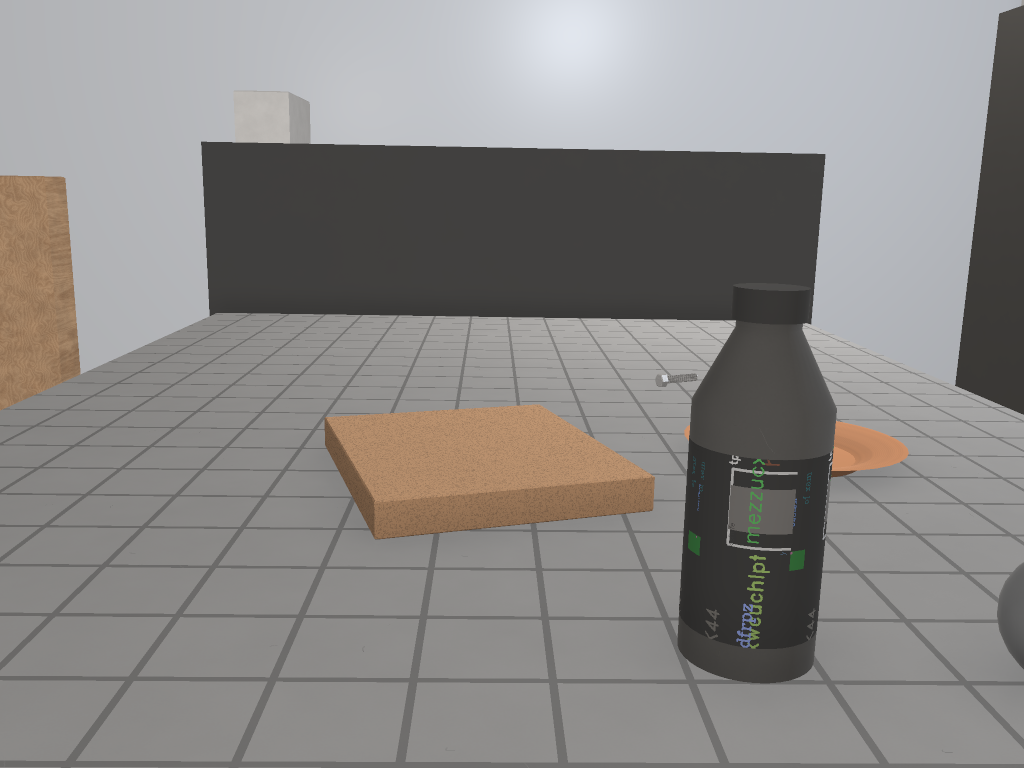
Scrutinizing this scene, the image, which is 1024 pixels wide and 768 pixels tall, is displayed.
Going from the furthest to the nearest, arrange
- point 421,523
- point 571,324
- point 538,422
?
point 571,324, point 538,422, point 421,523

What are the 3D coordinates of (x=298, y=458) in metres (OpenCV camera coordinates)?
(-0.154, 0.054, 0.670)

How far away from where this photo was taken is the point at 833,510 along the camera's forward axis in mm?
580

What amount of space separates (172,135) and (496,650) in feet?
11.930

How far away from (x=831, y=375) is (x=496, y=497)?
60.3 centimetres

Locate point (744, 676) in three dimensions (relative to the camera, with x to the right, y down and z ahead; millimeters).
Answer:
(94, 118, 374)

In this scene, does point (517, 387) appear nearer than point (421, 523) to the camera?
No

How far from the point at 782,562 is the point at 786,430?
0.175 feet

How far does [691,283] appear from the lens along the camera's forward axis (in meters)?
1.428

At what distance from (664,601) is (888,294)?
15.036ft

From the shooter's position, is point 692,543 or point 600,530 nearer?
point 692,543

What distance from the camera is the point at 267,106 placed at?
10.680ft

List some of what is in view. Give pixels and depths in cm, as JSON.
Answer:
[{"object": "bolt", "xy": [674, 379], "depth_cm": 94.4}]

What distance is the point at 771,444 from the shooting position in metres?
0.353

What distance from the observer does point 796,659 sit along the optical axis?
376mm

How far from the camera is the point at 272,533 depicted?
0.525m

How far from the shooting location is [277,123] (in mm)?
3268

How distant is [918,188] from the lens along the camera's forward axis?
454.8 centimetres
